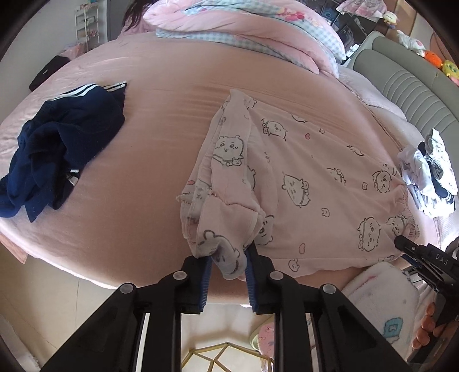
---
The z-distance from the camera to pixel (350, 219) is 15.6 centimeters.
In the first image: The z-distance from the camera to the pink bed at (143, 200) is 15.3 centimeters.
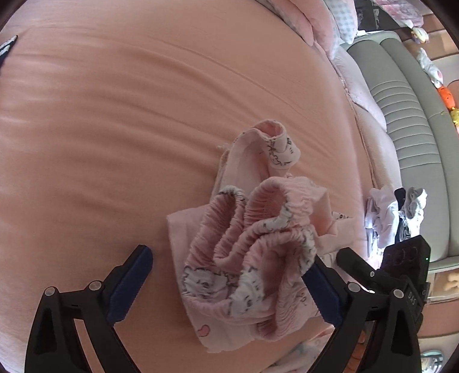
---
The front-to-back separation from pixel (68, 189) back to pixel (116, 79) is 3.0 centimeters.
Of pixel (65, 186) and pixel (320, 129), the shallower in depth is pixel (65, 186).
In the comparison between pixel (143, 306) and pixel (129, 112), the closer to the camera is pixel (143, 306).
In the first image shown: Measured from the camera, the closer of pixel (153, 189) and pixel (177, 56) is pixel (153, 189).
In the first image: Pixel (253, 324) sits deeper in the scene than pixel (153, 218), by 31.6 centimeters.
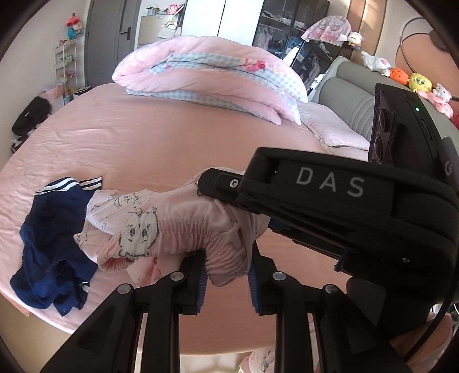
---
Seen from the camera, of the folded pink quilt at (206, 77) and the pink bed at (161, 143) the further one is the folded pink quilt.
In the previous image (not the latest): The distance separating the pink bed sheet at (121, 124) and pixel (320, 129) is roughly 29.1 centimeters.
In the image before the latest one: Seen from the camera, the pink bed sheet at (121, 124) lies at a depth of 10.9 centimeters.
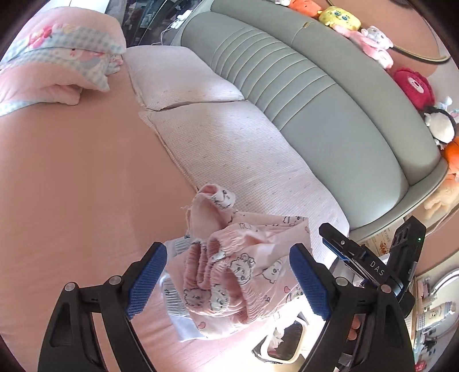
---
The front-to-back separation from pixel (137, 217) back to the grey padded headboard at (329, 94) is 14.9 centimeters.
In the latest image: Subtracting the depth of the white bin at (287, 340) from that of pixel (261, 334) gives -24.3 centimeters.
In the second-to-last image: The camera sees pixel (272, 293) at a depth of 7.1 centimeters.
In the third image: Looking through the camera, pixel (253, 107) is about 75.0 centimeters away.
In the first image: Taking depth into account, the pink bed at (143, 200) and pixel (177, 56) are 52.8 centimeters apart.
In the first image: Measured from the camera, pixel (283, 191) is 16.0 centimeters away.
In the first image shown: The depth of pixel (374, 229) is 14.6 centimeters.
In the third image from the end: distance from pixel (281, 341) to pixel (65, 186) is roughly 24.8 centimeters
